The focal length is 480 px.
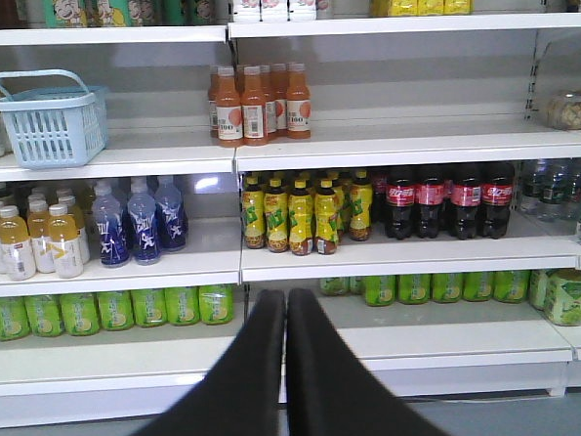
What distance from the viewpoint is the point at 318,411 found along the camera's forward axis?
0.069 metres

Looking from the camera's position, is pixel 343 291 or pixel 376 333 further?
pixel 343 291

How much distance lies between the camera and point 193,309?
145.5 cm

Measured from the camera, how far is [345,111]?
146.3 cm

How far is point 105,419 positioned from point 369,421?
1.468 metres

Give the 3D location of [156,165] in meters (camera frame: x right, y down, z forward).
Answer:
(-0.314, -0.122, 1.124)

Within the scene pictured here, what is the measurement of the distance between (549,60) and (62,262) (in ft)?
4.814

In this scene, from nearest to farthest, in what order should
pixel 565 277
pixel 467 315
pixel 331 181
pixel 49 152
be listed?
pixel 49 152
pixel 331 181
pixel 565 277
pixel 467 315

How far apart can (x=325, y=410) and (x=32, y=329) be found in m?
1.600

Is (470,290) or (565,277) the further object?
(470,290)

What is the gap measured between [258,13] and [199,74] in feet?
1.166

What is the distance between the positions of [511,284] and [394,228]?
428mm

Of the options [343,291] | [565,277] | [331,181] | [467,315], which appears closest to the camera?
[331,181]

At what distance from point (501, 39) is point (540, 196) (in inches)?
19.07

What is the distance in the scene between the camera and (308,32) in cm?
103.2

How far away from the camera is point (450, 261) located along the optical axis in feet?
4.185

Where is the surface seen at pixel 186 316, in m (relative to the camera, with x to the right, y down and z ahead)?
(-0.314, 0.294, 1.454)

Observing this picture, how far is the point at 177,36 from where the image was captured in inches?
40.11

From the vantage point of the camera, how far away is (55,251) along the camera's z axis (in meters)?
1.194

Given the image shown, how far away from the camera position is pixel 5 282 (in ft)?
3.960

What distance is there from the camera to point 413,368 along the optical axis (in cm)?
131.5

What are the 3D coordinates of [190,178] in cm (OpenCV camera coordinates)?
(-31.4, -12.4, 151.0)
